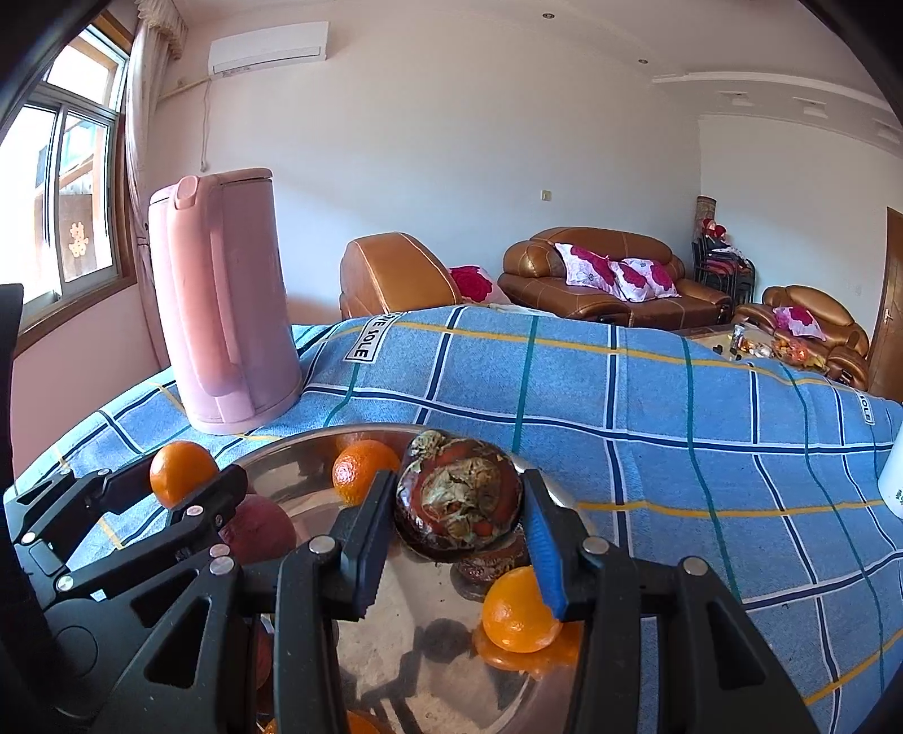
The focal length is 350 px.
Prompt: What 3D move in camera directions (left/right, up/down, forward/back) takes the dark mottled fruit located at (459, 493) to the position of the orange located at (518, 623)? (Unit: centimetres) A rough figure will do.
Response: 2 centimetres to the right, then 6 centimetres down, then 2 centimetres forward

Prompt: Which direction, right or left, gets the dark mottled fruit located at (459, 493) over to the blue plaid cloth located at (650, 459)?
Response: right

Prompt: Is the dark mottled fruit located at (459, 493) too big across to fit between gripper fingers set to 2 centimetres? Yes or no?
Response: yes

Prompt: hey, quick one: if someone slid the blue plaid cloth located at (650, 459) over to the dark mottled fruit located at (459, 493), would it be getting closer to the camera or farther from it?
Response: closer

